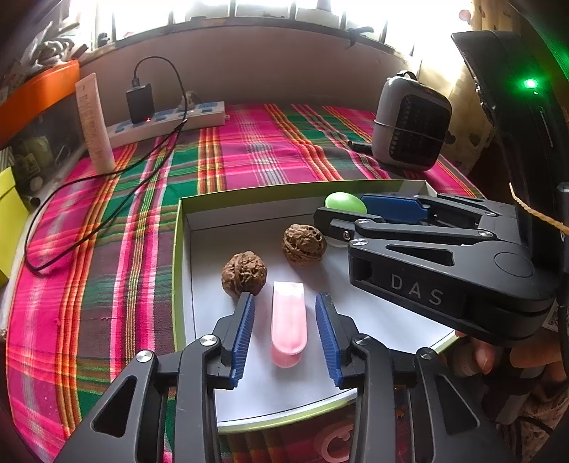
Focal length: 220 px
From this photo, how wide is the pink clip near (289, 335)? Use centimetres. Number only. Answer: 1.7
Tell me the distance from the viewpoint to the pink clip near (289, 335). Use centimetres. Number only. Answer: 10.0
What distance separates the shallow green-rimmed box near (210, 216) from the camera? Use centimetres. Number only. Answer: 16.1
